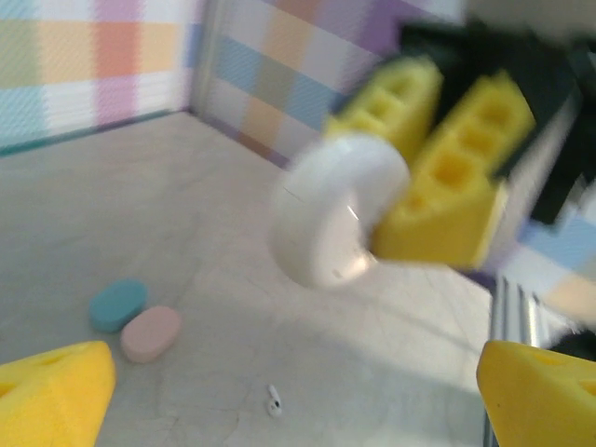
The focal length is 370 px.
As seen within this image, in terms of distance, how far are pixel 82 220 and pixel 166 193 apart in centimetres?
12.8

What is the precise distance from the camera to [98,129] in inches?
25.81

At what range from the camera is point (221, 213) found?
56.5cm

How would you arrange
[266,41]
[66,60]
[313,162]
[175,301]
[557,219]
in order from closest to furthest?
[313,162] < [557,219] < [175,301] < [66,60] < [266,41]

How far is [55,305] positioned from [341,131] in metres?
0.367

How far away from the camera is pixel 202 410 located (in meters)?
0.335

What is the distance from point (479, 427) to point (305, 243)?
0.449m

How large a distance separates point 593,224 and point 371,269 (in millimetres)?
375

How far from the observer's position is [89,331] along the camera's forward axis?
0.357 meters

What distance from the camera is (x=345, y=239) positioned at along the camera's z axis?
99 mm

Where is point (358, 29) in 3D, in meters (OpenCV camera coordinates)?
(0.115, -0.343, 0.638)

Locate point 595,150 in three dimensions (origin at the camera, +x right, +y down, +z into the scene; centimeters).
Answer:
(10.3, -2.5, 12.3)

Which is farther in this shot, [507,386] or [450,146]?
[450,146]

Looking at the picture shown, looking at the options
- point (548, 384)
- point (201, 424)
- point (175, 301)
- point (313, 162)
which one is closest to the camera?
point (548, 384)

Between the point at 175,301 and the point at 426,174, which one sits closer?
the point at 426,174

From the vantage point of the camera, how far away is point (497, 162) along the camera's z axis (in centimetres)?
10.0

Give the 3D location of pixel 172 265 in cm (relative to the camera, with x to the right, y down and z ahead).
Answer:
(-14.9, 5.1, 45.5)

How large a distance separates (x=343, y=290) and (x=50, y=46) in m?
0.542

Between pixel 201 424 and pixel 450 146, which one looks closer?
pixel 450 146

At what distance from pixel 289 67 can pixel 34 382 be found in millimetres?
743

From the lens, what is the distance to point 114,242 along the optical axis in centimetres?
45.2

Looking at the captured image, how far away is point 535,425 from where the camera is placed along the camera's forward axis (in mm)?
71

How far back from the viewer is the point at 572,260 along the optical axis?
625 millimetres
